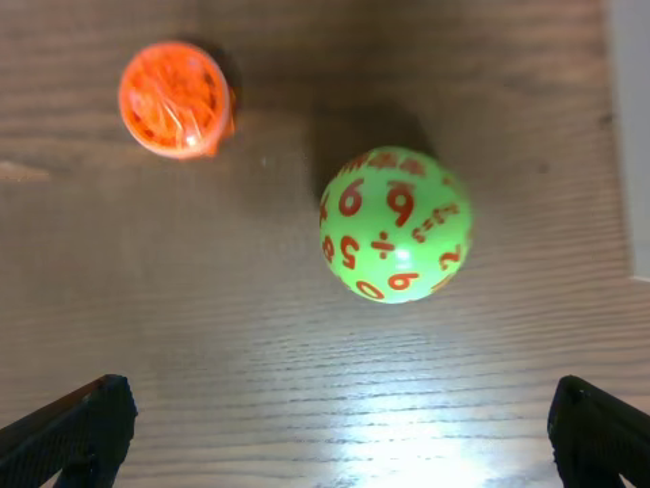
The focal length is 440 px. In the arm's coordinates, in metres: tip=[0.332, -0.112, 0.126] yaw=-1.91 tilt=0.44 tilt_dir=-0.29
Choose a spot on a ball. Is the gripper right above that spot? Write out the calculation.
Ball: pixel (394, 212)
Where the gripper would land: (337, 304)
Offset right in the picture: about 0.020 m
Offset up in the picture: about 0.044 m
Picture right, in the arm's axes = (cos(yaw), sin(yaw)) = (cos(-1.91), sin(-1.91)) = (-0.333, -0.943)
Picture up, in the arm's axes = (-sin(yaw), cos(yaw)) = (0.943, -0.333)
Move = offset right * picture right + offset up * picture up = 0.020 * (-0.333, -0.943) + 0.044 * (0.943, -0.333) = (0.035, -0.034) m
New position = tip + move = (0.332, -0.112) + (0.035, -0.034) = (0.367, -0.146) m
Distance to move = sqrt(0.035^2 + (-0.034)^2) = 0.049 m
Lined up (within 0.02 m)? 0.049 >= 0.02, so no
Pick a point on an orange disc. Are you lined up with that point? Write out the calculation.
Orange disc: pixel (175, 92)
Where the gripper would land: (337, 304)
Offset right in the picture: about -0.076 m
Offset up in the picture: about 0.101 m
Picture right, in the arm's axes = (cos(yaw), sin(yaw)) = (cos(-1.91), sin(-1.91)) = (-0.333, -0.943)
Picture up, in the arm's axes = (-sin(yaw), cos(yaw)) = (0.943, -0.333)
Move = offset right * picture right + offset up * picture up = -0.076 * (-0.333, -0.943) + 0.101 * (0.943, -0.333) = (0.121, 0.038) m
New position = tip + move = (0.332, -0.112) + (0.121, 0.038) = (0.453, -0.074) m
Distance to move = sqrt(0.121^2 + 0.038^2) = 0.127 m
Lined up (within 0.02 m)? 0.127 >= 0.02, so no
